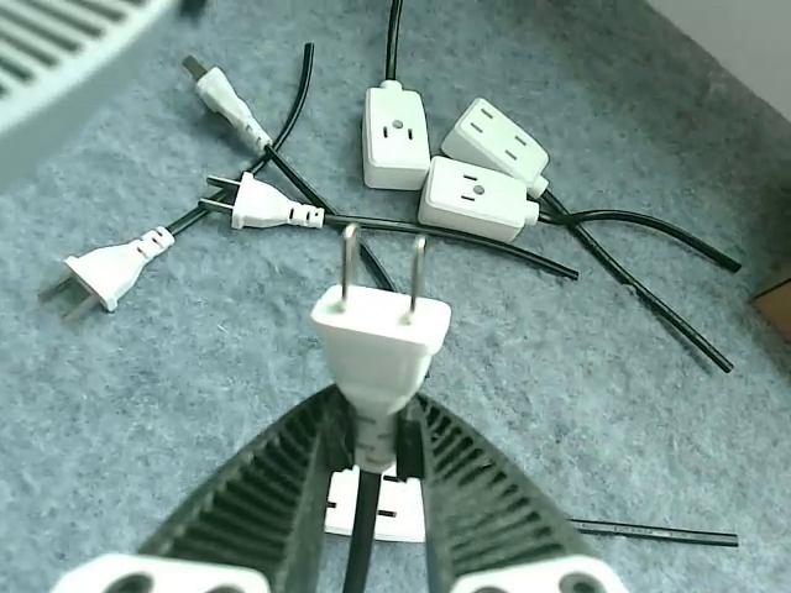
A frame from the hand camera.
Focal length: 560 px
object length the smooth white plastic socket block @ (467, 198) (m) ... 0.056
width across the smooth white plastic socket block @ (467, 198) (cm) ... 3.2
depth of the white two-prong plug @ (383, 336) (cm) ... 9.6
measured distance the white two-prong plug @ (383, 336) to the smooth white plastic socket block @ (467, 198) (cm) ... 17.4
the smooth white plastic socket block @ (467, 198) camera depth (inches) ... 10.2
